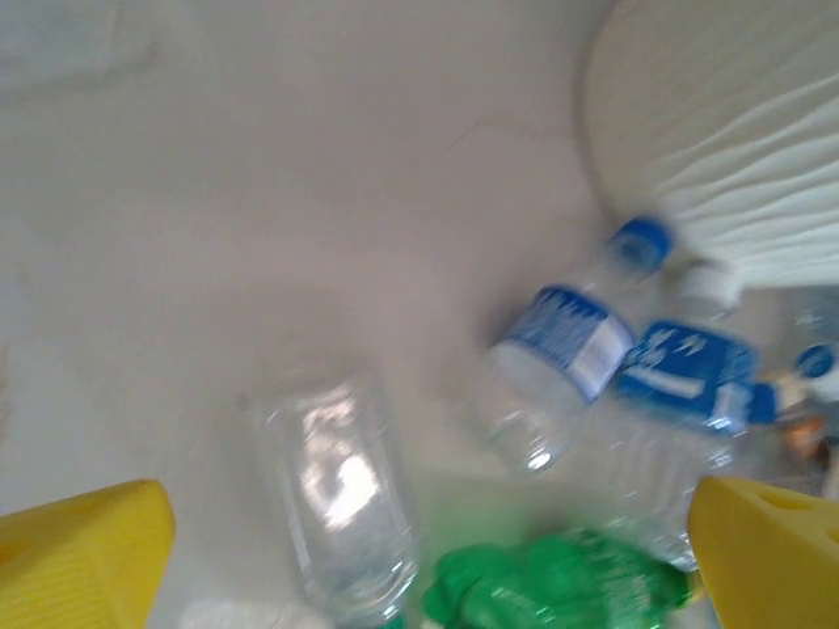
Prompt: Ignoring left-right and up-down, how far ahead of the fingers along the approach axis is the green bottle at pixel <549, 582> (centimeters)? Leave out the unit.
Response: 8.5

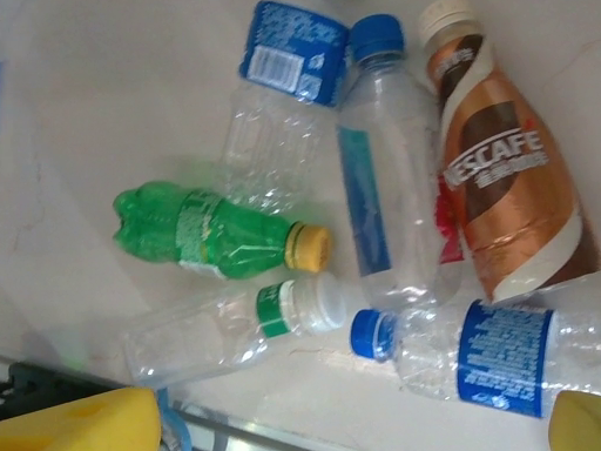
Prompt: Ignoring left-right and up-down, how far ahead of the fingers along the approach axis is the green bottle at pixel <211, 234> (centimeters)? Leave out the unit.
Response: 19.8

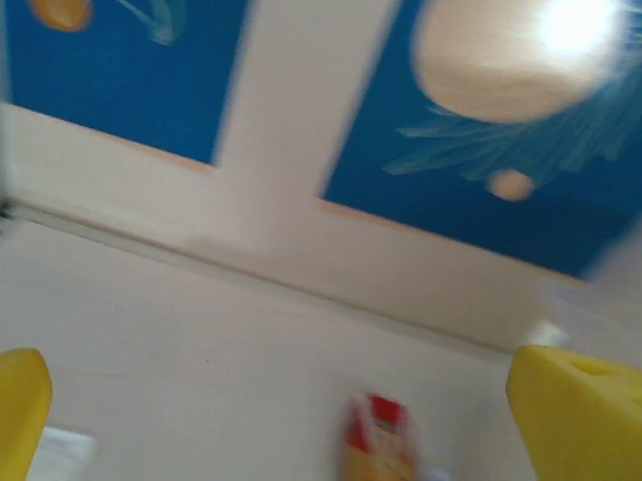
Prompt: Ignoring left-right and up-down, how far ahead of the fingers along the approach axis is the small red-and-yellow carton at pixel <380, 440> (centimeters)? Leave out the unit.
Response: 19.1

